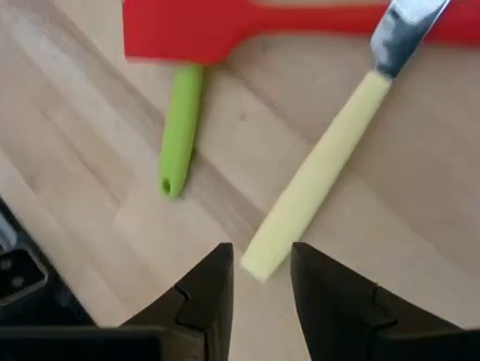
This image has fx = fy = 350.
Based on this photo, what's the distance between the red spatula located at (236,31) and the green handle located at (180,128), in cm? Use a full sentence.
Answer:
The red spatula located at (236,31) and the green handle located at (180,128) are 5.8 centimeters apart.
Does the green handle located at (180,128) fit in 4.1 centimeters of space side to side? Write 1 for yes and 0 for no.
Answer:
1
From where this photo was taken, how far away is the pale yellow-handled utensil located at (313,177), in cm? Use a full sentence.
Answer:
Seen from the camera, the pale yellow-handled utensil located at (313,177) lies at a depth of 15.7 centimeters.
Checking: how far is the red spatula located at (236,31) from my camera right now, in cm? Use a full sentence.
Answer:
The estimated depth of the red spatula located at (236,31) from the camera is 15.3 centimeters.
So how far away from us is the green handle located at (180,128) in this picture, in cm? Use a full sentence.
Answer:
From where the picture was taken, the green handle located at (180,128) is about 18.8 centimeters away.
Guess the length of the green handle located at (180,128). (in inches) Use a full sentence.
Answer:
The object referred to as the green handle located at (180,128) is roughly 3.0 inches long.
